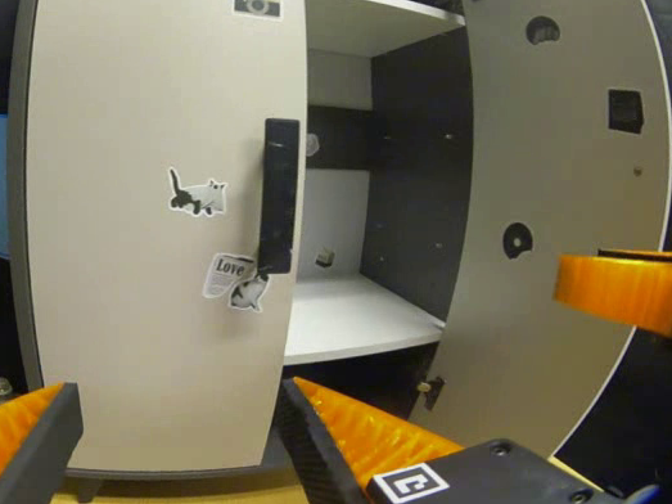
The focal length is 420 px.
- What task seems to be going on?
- Opening or closing a cabinet
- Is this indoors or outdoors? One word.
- Indoors
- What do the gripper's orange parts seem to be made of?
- Shiny, translucent plastic or rubber
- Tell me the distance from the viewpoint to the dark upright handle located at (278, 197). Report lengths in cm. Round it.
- about 34 centimeters
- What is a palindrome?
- A palindrome is a word or phrase that reads the same forwards and backwards.
